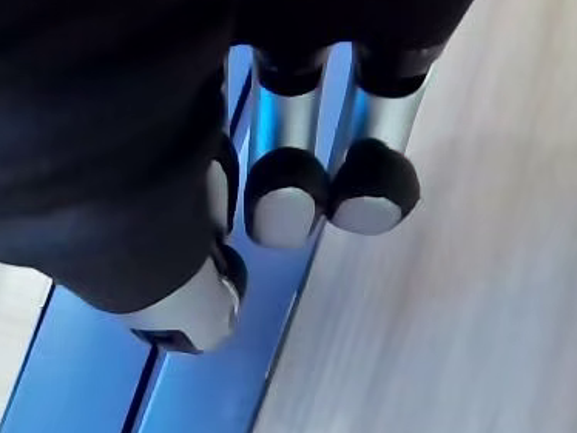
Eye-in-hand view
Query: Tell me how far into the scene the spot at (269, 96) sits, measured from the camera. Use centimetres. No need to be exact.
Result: 12 cm
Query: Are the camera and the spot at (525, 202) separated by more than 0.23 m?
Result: no
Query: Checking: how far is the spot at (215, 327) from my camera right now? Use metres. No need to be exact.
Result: 0.10 m
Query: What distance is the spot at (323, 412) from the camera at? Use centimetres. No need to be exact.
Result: 16 cm
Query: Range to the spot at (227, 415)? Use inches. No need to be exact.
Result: 5 in
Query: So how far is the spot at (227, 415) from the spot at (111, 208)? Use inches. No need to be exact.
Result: 3 in
